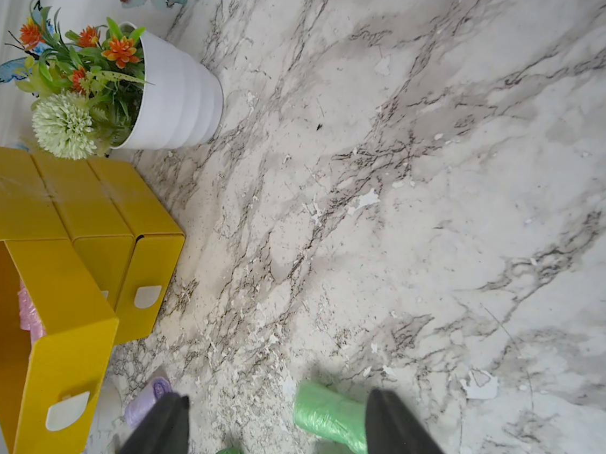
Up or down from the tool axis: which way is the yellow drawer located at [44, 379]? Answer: Down
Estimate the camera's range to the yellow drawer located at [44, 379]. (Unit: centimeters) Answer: 30.5cm
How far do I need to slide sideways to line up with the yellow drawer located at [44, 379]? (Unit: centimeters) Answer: Left: 19.1cm
